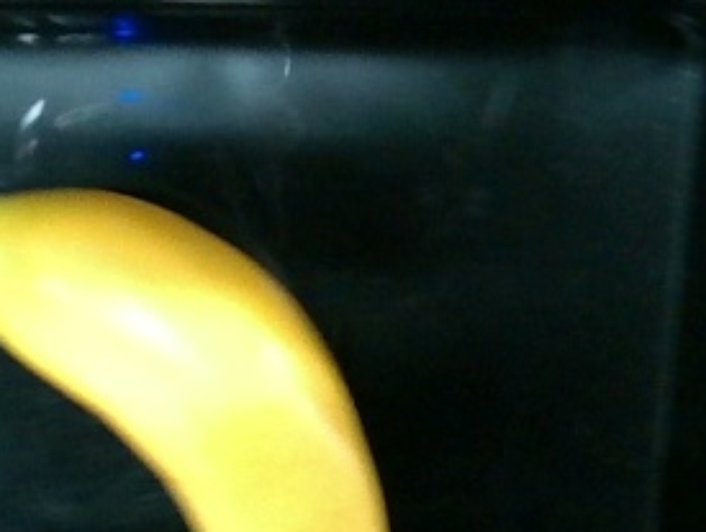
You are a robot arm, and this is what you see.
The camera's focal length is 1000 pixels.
The camera depth at pixel (247, 147) is 19.2 centimeters.
The estimated distance from pixel (70, 379) to pixel (409, 332) is 7.2 centimeters.
The segment joining pixel (460, 50) and pixel (247, 147) has a length of 4.5 centimeters.
Looking at pixel (460, 50) and pixel (170, 471), what sits nearer the lens is pixel (170, 471).
Pixel (93, 438) has a depth from the camera of 20.0 centimeters.
Pixel (381, 412) lies at roughly 20.9 centimeters from the camera.
The distance between the camera and pixel (409, 332) comes out to 20.7 centimeters.
